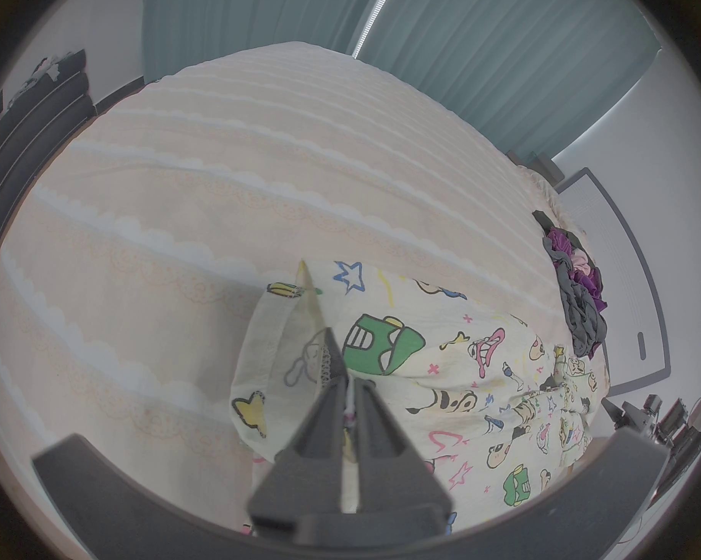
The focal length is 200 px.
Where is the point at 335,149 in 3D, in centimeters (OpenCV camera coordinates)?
(-1.7, -14.4, 19.4)

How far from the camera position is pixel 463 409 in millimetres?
106

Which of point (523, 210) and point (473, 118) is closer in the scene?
point (523, 210)

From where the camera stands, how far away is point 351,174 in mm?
184

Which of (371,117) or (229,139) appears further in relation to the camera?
(371,117)

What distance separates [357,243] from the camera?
5.95 inches

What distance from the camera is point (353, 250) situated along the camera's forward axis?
147 millimetres

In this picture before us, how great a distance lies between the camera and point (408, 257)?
0.17m

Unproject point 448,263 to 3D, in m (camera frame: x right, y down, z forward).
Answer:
(0.099, -0.016, 0.187)

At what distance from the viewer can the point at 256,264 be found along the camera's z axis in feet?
0.38

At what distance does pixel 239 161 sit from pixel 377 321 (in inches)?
6.73

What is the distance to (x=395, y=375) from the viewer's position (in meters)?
0.10

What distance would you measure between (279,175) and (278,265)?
87 mm

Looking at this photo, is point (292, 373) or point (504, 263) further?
point (504, 263)

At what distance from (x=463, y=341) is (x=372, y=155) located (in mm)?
221

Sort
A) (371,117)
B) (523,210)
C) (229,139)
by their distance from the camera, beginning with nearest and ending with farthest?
1. (229,139)
2. (371,117)
3. (523,210)

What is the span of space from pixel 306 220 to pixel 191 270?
8.5cm

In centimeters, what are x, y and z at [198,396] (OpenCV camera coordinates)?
(-7.6, 5.9, 7.5)

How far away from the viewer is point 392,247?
0.537ft

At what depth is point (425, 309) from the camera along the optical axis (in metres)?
0.12

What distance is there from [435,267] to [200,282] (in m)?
0.18

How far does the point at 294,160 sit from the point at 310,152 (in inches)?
0.94

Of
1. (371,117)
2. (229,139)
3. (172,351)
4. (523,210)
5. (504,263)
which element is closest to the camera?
(172,351)
